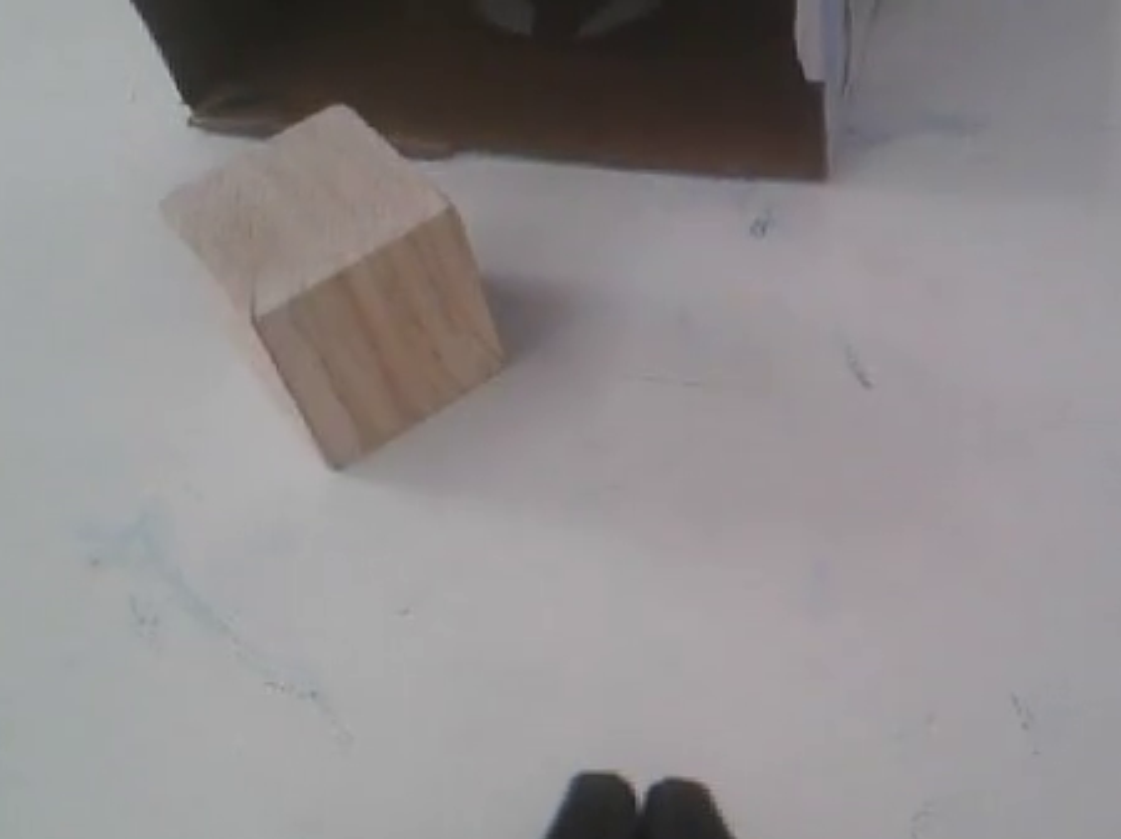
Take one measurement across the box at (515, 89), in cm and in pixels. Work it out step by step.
Actual size ≈ 23.2 cm
Edges: (180, 89), (845, 89)
Apparent size = 845 − 180 = 665 px
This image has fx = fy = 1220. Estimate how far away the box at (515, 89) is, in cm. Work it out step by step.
Depth = focal length × actual size ÷ apparent size = 1220 × 23.2 ÷ 665 = 42.6 cm
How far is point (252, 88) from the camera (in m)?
0.444
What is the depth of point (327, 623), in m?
0.320
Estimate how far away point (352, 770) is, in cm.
29.5
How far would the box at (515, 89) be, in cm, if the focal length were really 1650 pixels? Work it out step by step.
Depth = focal length × actual size ÷ apparent size = 1650 × 23.2 ÷ 665 = 57.6 cm
